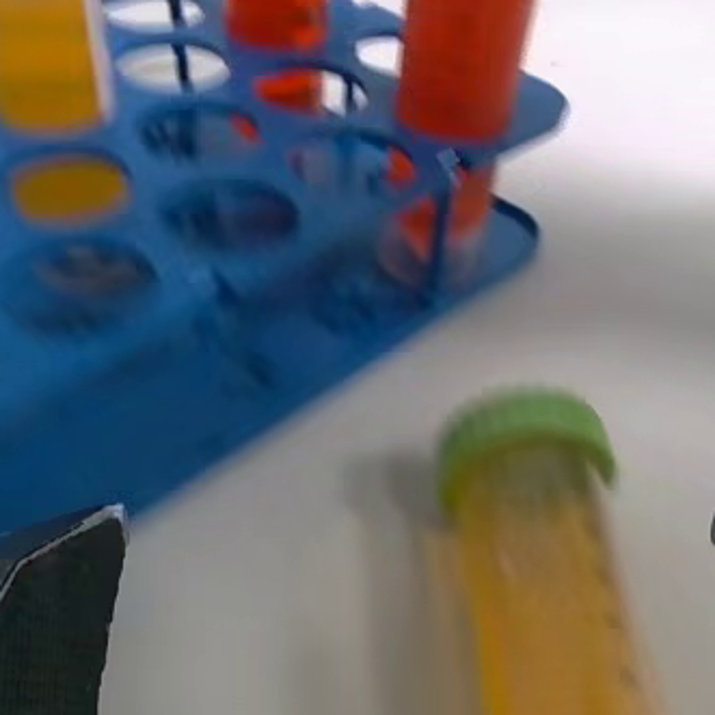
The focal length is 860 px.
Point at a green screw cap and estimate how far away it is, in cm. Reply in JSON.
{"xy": [532, 413], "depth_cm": 15.7}
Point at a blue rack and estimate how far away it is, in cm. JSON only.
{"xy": [1, 413], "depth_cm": 13.3}
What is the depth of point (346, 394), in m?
0.204
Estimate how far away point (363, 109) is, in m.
0.206
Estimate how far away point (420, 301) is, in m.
0.223
